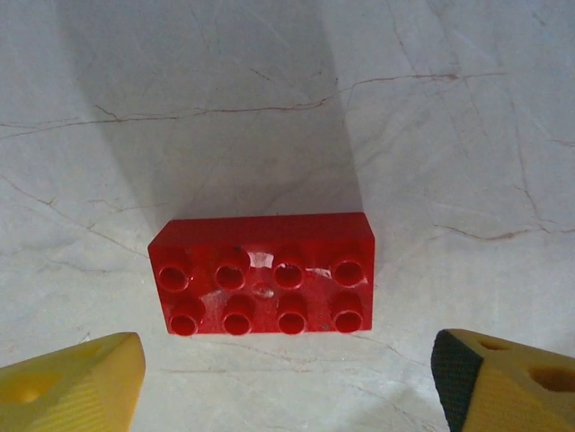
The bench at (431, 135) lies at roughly 102 mm from the camera.
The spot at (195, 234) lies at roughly 104 mm from the camera.
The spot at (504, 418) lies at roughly 66 mm from the camera.
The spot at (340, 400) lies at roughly 144 mm from the camera.
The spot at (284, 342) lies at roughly 134 mm from the camera.
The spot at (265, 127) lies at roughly 103 mm from the camera.
